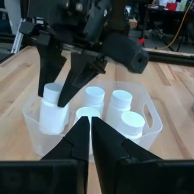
| range to the surface at 116,52 | 0.195 metres |
| the surface at 184,75 camera range | 0.640 metres |
| the small white capped pill bottle @ 50,110 depth estimate | 0.237 metres |
| the surface at 168,41 depth | 4.171 metres |
| point-to-point distance the small white capped pill bottle @ 50,110–the surface at 9,177 | 0.209 metres |
| distance between the surface at 184,75 and the surface at 13,91 | 0.555 metres |
| more distant of the surface at 9,177 / the surface at 31,82 | the surface at 31,82 |
